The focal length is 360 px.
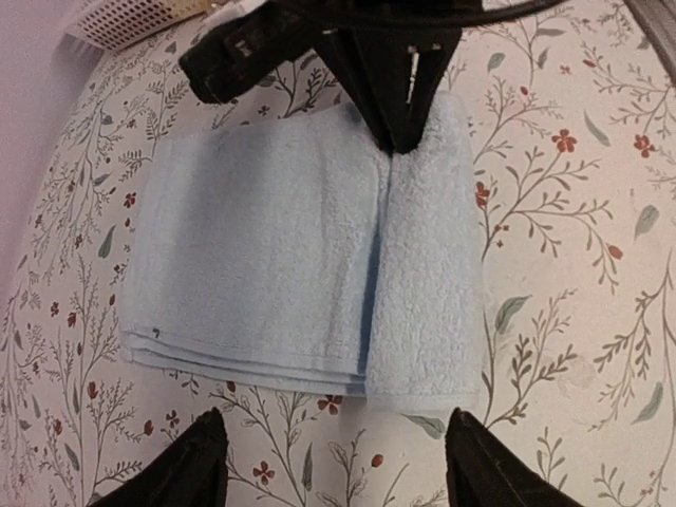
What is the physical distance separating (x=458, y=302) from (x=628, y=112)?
19.7 centimetres

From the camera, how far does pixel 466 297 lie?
0.152 metres

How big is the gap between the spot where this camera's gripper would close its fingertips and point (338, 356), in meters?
0.084

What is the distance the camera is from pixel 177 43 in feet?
1.201

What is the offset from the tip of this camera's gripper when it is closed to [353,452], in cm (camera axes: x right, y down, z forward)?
(1.0, 5.9, 8.0)

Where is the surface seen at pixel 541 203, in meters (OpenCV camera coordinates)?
(0.121, -0.026, 0.187)

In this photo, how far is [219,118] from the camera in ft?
0.943

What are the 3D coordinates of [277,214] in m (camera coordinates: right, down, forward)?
(-0.036, -0.021, 0.222)

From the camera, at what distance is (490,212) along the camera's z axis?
0.194 m

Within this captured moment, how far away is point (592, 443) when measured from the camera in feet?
0.448

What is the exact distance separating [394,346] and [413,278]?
0.032 meters

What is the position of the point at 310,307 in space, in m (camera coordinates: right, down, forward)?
(-0.014, 0.032, 0.194)

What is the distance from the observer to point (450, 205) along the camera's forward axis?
0.559 ft

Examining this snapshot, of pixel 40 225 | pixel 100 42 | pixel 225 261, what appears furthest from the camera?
pixel 100 42

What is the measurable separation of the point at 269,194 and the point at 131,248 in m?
0.126

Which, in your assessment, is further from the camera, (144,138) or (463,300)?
(144,138)

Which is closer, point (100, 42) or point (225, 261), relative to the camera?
point (225, 261)

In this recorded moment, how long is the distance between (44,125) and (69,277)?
28.4 cm

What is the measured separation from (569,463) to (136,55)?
60.6 centimetres

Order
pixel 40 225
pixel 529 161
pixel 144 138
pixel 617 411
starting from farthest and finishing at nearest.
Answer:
pixel 40 225, pixel 144 138, pixel 529 161, pixel 617 411

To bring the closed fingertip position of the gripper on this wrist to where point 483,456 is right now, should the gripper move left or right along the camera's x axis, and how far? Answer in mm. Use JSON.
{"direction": "right", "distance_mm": 33}

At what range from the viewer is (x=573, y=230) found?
17.6 centimetres

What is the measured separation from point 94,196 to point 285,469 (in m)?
0.315

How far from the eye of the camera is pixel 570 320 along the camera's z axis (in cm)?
16.2

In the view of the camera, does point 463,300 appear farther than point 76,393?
No

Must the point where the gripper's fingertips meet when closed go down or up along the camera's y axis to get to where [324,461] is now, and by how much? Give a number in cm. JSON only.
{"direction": "down", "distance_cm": 6.6}

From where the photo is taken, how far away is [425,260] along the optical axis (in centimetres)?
16.2
